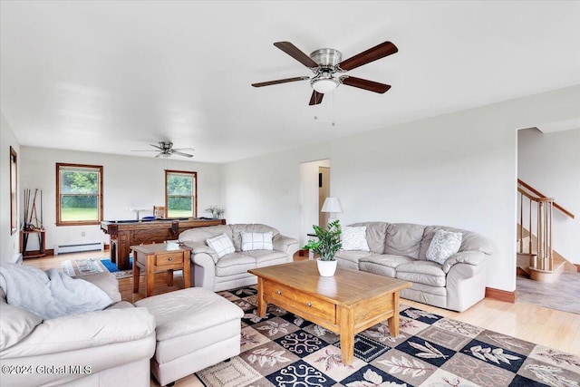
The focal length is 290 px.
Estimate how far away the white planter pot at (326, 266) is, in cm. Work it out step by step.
Opposite edges: (317, 267), (336, 267)
True size ≈ 19.4 cm
Apparent size = 336 - 317 = 19 px
Depth = focal length · true size / apparent size = 290 · 19.4 / 19 = 296.1 cm
